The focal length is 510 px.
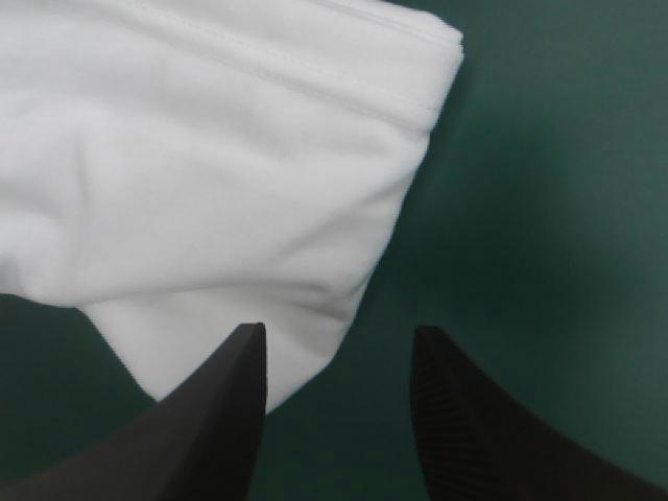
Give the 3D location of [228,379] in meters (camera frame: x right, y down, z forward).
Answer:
(-0.018, 0.027, 0.091)

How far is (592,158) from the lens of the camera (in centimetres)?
14.7

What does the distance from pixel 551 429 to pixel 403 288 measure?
9.2cm

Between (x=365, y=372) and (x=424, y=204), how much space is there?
61mm

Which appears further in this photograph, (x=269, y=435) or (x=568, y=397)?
(x=269, y=435)

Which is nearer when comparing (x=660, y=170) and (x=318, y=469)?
(x=660, y=170)

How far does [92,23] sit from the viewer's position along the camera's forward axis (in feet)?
0.597

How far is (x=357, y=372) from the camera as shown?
0.178m

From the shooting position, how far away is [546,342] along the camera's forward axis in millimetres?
158

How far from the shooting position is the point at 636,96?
143 mm

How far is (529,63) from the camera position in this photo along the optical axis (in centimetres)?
14.9

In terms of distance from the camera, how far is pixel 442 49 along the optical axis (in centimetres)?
14.6

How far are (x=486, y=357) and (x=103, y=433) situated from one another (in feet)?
0.522

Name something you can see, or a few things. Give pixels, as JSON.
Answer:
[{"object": "T-shirt", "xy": [209, 166]}]

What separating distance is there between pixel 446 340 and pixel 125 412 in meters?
0.157

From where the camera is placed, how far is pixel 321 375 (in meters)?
0.183

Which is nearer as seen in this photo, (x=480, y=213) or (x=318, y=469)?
(x=480, y=213)

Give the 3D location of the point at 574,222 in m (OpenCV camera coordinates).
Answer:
(0.070, -0.001, 0.151)
